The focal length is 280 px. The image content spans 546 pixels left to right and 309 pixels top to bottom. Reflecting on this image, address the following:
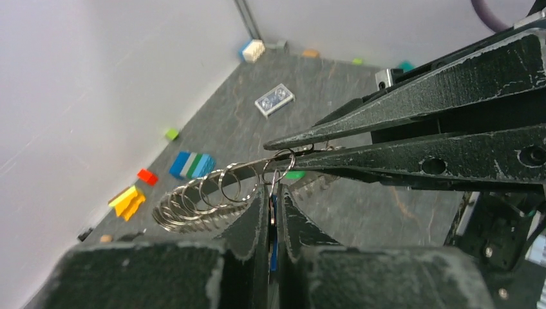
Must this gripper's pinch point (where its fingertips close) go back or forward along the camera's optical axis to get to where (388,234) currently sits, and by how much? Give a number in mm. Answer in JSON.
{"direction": "forward", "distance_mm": 322}

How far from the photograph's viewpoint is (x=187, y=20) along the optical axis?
2.480 ft

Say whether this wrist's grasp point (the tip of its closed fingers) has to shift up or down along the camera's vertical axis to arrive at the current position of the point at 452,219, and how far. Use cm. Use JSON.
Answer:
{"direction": "down", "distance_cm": 8.7}

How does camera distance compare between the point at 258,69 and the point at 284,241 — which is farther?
the point at 258,69

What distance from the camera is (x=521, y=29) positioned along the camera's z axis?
10.3cm

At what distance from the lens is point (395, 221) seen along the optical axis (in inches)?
18.85

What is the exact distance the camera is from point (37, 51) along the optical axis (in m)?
0.54

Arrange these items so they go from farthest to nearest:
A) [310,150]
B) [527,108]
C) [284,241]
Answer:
[310,150] > [527,108] > [284,241]

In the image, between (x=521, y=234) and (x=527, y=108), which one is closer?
(x=527, y=108)

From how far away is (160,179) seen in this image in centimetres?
73.1

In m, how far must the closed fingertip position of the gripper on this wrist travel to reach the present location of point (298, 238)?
0.07

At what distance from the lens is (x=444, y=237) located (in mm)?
440

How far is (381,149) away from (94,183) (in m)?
0.78

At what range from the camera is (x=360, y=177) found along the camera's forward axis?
14.2 cm

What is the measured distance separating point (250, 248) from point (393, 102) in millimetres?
93

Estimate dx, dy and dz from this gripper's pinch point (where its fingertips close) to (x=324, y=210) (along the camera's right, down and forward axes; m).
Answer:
(0.093, 0.086, 0.384)

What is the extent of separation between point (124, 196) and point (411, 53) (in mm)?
784

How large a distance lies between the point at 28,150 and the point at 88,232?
0.25 m

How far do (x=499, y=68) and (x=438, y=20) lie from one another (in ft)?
1.91

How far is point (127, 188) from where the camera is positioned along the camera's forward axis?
705mm

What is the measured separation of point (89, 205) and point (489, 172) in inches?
33.04

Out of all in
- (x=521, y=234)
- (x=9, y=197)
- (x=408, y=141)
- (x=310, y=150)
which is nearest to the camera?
(x=408, y=141)

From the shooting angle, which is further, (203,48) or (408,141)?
(203,48)

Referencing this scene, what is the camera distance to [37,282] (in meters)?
0.68

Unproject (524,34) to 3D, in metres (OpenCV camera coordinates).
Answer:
(0.089, -0.044, 0.099)

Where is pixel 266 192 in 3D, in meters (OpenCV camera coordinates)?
(-0.005, 0.017, 0.130)

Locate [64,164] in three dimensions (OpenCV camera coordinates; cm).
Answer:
(-49.7, 2.1, 64.2)
